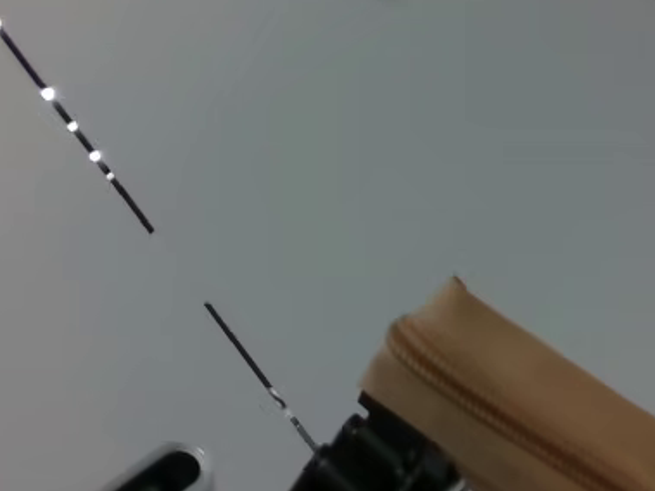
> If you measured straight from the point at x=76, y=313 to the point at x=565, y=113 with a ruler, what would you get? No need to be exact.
~382 millimeters
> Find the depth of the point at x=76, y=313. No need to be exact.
~755 millimeters
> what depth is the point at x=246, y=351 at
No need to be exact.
~763 millimeters
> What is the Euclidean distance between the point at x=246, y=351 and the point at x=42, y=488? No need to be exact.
~164 millimeters
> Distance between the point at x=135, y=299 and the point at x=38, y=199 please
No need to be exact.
~97 millimeters
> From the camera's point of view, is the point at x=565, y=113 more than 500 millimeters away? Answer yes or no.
Yes
